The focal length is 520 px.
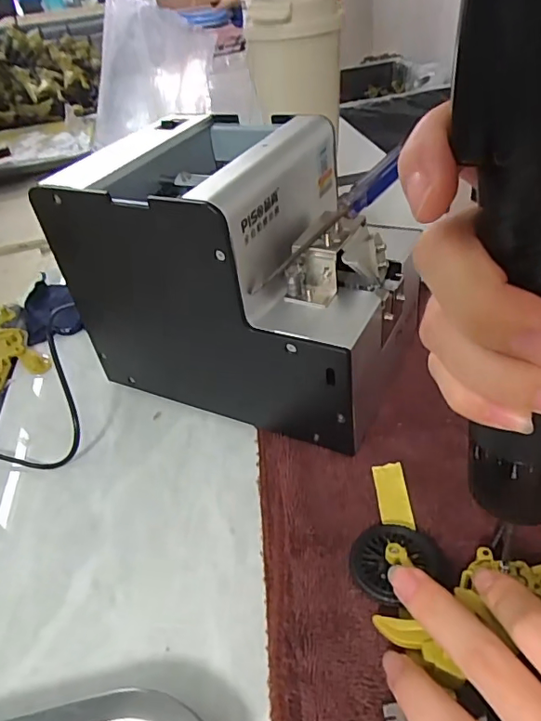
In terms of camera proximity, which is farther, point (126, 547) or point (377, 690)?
point (126, 547)

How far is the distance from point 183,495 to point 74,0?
2255 mm

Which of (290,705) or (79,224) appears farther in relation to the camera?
(79,224)

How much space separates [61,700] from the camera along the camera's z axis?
21.8 centimetres

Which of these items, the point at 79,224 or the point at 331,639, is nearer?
the point at 331,639

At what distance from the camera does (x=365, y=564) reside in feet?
0.764

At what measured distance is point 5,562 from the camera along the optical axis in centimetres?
27.1

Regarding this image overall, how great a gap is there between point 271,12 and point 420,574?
16.60 inches

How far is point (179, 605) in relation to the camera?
0.244 metres

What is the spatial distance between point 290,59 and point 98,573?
1.399ft

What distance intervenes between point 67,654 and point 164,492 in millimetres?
90

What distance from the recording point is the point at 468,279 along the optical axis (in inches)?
5.25

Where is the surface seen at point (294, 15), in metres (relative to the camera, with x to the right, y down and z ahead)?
(0.019, -0.273, 0.409)

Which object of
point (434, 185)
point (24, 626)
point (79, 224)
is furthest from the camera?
point (79, 224)

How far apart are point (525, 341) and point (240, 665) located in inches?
7.05

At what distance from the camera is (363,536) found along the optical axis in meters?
0.243

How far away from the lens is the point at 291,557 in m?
0.245

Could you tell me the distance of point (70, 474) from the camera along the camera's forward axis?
31.2cm

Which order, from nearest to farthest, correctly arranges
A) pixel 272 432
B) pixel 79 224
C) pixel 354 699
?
pixel 354 699 → pixel 79 224 → pixel 272 432

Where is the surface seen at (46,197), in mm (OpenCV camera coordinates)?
(-117, -85, 271)

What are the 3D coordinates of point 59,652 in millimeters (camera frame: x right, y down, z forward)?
(-95, 132, 234)

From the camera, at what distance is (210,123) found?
1.096ft

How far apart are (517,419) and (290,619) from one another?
14.0cm
